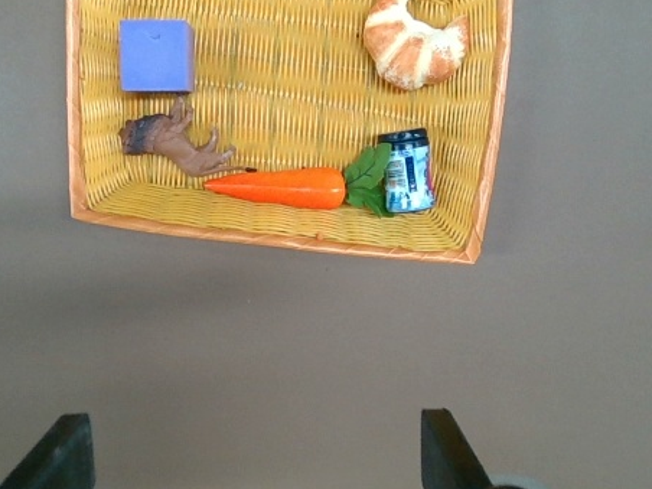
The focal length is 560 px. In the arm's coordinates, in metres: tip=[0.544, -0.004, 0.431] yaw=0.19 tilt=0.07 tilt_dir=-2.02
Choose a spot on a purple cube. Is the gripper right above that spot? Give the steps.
Purple cube: at (156, 46)
Going straight down, the gripper lands at: (298, 205)
Offset right in the picture ≈ -0.124 m
Offset up in the picture ≈ 0.152 m
Picture right, in the arm's axes = (cos(yaw), sin(yaw)) = (cos(0.19), sin(0.19)) = (0.982, 0.189)
Picture up, in the arm's axes = (-sin(yaw), cos(yaw)) = (-0.189, 0.982)
Move = offset right × picture right + offset up × picture up = -0.124 × (0.982, 0.189) + 0.152 × (-0.189, 0.982) = (-0.150, 0.126) m
Target = tip + move = (0.544, -0.004) + (-0.150, 0.126) = (0.394, 0.122) m
Distance to move = √((-0.150)² + 0.126²) = 0.196 m
Lined up (within 0.02 m)? 0.196 ≥ 0.02, so no
